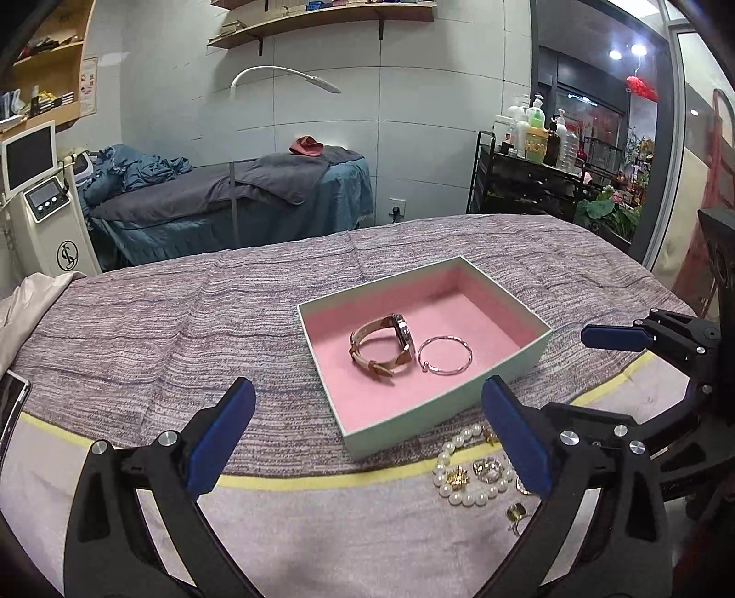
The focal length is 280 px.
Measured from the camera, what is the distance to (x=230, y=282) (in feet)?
1.230

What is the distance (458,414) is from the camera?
213mm

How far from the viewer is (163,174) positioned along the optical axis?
46.66 inches

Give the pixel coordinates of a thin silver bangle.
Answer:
(470, 355)

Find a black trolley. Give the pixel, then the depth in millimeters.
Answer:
(527, 180), 759 millimeters

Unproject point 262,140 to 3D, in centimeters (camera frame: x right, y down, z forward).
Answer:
(-60.2, -90.0, 137.3)

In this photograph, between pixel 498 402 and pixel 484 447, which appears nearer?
pixel 498 402

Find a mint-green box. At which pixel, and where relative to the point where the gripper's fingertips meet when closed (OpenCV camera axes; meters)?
(435, 415), offset (0.051, 0.053, 0.063)

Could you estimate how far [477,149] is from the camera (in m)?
1.128

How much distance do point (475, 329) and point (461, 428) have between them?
0.120 meters

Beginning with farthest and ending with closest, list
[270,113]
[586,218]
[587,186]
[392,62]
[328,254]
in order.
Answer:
1. [587,186]
2. [586,218]
3. [270,113]
4. [392,62]
5. [328,254]

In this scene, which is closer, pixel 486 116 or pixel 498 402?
pixel 498 402

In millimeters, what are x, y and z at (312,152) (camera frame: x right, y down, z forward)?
(-186, -492, 858)

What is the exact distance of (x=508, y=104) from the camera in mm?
981

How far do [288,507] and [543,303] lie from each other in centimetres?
34.4

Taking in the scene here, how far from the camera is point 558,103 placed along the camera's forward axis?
2.888 m

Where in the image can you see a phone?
[11, 408]

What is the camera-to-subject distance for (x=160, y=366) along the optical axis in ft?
0.787

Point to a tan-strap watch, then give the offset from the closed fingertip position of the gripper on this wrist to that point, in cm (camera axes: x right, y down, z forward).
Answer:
(382, 345), offset (1.6, 1.5, 15.5)

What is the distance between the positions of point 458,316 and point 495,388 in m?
0.220

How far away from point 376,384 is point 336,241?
29.7cm

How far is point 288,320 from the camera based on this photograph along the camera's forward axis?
0.323 meters

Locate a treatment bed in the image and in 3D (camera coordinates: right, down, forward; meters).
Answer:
[240, 194], at (-0.388, -0.314, 0.762)
